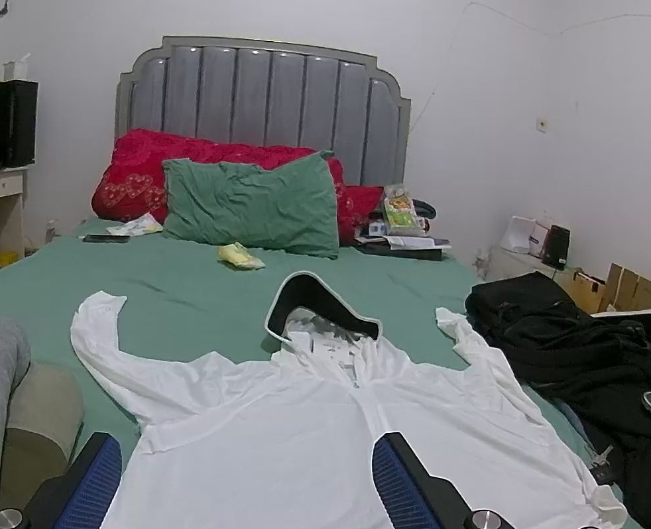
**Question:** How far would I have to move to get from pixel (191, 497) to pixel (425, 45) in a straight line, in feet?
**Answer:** approximately 7.4 ft

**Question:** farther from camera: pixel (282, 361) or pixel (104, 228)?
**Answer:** pixel (104, 228)

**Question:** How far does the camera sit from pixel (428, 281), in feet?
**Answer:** approximately 4.3 ft

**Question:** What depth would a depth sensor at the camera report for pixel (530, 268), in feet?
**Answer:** approximately 7.0 ft

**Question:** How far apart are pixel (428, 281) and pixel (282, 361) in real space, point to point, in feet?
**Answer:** approximately 2.5 ft

